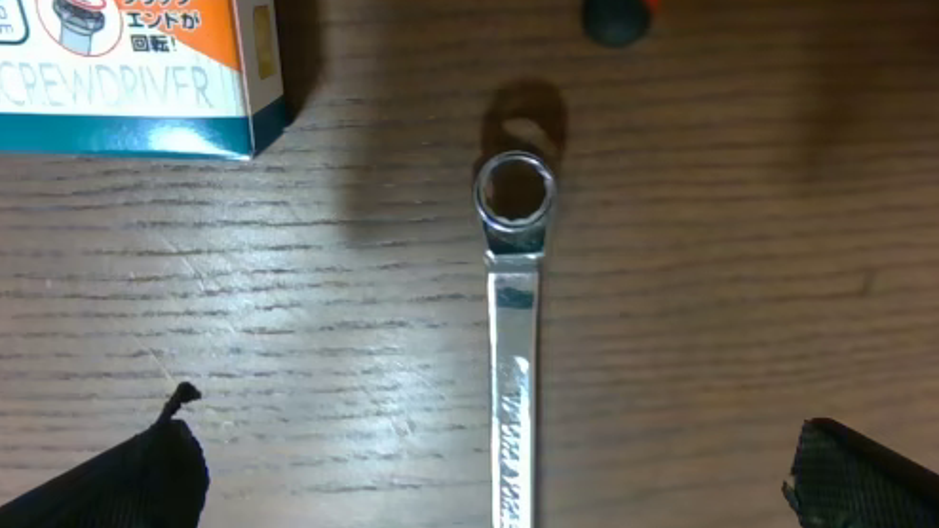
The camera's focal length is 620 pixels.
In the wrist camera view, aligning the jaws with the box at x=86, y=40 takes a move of 6.1 centimetres left and 6.1 centimetres up.
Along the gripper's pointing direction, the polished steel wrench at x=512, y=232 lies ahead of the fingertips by 3.3 centimetres.
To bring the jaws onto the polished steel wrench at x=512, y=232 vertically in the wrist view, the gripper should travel 2.6 centimetres up.
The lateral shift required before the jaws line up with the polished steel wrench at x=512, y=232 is 0.4 centimetres right.
